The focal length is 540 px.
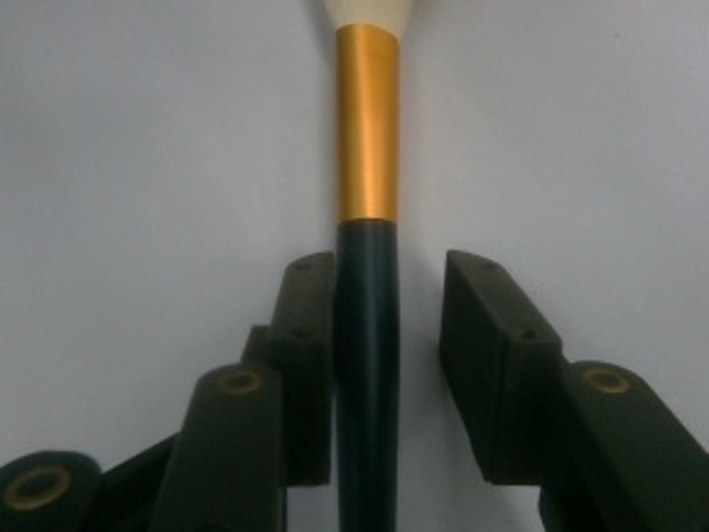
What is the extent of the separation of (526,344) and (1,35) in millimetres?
148

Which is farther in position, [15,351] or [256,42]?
[256,42]

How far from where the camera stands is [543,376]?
72 mm

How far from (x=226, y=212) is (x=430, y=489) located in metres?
0.07

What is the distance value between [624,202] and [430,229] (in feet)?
0.15

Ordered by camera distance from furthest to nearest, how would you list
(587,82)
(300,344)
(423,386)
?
(587,82) > (423,386) > (300,344)

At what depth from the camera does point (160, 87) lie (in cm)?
13.0

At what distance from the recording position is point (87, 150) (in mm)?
125

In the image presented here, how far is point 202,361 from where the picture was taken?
0.367 feet

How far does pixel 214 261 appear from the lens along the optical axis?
118 millimetres

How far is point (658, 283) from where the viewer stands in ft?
0.38

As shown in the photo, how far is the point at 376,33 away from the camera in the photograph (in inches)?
3.95

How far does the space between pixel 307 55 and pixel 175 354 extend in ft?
0.26

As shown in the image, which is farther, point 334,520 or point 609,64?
point 609,64

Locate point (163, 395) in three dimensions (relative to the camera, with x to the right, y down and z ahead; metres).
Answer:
(-0.040, 0.027, 0.110)

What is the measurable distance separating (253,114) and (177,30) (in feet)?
0.11

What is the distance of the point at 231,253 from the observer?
0.389ft

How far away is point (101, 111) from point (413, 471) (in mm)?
110

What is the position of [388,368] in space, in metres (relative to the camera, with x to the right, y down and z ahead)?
(0.006, 0.017, 0.088)

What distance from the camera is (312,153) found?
12.5cm

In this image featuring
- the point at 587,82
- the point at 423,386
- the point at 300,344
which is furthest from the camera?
the point at 587,82

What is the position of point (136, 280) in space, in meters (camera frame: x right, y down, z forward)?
(-0.048, 0.003, 0.117)

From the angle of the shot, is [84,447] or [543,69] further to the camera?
[543,69]
